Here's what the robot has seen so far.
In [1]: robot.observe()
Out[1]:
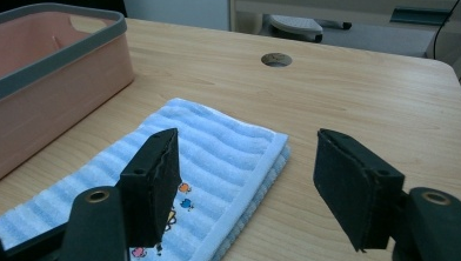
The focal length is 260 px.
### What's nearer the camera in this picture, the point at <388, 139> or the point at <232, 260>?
the point at <232, 260>

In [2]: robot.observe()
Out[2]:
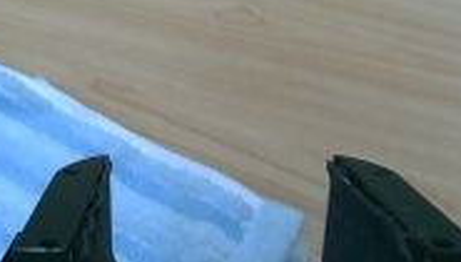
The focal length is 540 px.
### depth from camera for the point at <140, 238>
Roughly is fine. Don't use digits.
fifteen centimetres

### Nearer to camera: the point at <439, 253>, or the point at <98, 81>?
the point at <439, 253>

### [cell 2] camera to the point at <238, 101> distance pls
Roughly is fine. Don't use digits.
twenty centimetres

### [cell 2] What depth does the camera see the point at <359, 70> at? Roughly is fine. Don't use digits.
twenty-one centimetres

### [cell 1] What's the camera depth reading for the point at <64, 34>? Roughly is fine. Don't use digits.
forty centimetres

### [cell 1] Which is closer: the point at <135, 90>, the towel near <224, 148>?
the towel near <224, 148>

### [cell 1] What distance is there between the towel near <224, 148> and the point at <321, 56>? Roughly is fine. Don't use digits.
twenty-six centimetres

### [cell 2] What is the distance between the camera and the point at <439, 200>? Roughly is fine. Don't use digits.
eighteen centimetres

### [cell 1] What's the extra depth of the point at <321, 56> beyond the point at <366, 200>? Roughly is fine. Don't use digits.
thirty-five centimetres

